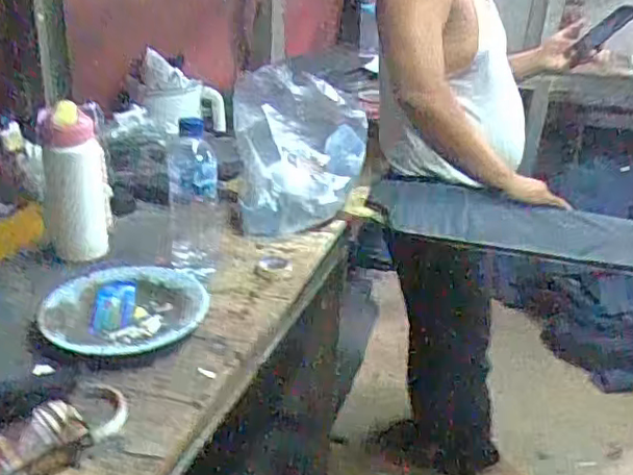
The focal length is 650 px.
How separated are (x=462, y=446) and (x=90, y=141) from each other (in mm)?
1320

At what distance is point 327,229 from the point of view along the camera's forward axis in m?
1.092

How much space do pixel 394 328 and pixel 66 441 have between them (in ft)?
6.474

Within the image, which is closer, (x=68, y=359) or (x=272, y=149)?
(x=68, y=359)

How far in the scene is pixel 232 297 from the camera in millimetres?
868

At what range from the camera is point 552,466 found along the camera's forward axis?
1.858 meters

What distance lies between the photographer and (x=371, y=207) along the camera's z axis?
45.81 inches

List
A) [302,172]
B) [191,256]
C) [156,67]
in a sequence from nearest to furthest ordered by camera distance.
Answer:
1. [191,256]
2. [302,172]
3. [156,67]

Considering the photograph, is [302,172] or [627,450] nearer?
[302,172]

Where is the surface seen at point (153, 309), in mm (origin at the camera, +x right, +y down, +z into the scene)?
(-204, 91, 818)

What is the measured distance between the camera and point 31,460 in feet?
1.874

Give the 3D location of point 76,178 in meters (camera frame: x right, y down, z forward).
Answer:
(-0.340, -0.083, 0.925)

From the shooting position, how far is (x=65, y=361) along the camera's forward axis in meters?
0.700

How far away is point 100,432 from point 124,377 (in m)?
0.083

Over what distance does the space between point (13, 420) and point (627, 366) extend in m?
2.352

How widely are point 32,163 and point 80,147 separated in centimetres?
16.1

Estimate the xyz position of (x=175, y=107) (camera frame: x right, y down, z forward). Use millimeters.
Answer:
(-325, -299, 1506)

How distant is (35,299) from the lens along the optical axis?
826mm

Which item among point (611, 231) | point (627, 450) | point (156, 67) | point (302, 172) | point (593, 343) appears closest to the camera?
point (302, 172)

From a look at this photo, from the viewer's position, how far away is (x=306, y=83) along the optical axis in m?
1.005

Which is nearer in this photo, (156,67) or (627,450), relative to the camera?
(156,67)

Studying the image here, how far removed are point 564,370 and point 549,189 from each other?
139.0 cm

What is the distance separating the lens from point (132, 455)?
1.987 ft
